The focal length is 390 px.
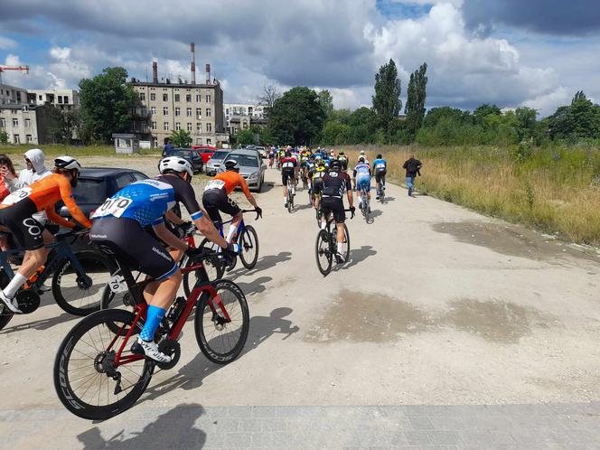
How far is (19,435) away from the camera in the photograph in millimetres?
2738

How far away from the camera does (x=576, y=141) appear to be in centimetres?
1897

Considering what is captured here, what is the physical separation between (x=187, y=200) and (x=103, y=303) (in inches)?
65.1

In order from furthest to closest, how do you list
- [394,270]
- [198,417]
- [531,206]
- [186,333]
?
[531,206] > [394,270] > [186,333] > [198,417]

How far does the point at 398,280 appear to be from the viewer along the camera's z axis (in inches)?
246

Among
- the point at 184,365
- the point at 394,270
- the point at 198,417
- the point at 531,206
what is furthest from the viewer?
the point at 531,206

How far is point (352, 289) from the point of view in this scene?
5828mm

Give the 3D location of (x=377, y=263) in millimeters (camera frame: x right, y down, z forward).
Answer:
(1433, 712, 7172)

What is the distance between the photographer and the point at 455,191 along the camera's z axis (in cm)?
1541

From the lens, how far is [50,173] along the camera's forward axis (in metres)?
5.17

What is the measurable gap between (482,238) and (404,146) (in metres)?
28.1

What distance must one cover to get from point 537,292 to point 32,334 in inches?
265

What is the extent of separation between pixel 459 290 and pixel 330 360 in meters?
2.94

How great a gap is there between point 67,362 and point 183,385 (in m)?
1.00

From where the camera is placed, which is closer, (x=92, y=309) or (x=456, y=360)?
(x=456, y=360)

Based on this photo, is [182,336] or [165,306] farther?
[182,336]

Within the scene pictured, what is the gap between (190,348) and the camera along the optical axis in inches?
160

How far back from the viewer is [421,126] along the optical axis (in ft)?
198

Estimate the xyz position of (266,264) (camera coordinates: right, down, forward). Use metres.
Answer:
(-0.62, 0.71, 7.02)

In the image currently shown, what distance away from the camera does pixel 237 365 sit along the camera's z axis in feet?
12.3

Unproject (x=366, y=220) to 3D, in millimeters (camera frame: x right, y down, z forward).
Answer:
(1936, -119, 11273)

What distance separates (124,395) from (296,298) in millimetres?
2692

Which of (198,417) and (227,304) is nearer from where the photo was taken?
(198,417)
